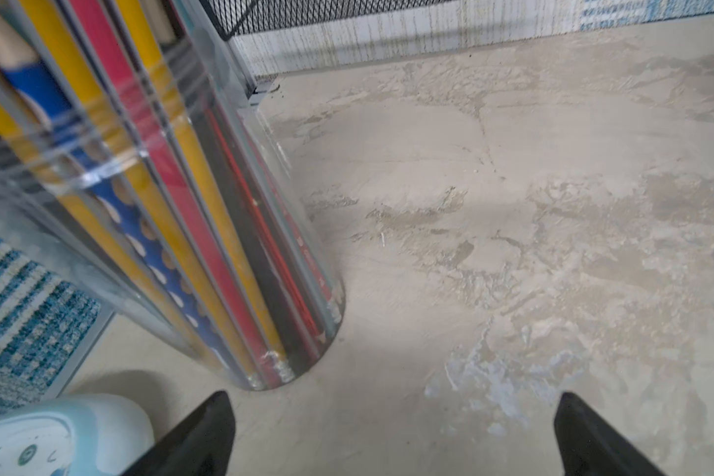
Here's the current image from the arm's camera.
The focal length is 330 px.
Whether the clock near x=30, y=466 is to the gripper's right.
No.

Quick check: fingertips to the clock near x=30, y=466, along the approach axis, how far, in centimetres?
1.4 centimetres.

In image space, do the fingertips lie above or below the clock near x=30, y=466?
Above.

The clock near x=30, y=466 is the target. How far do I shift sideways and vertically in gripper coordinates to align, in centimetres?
Left by 14.7 centimetres, then down by 5.2 centimetres.

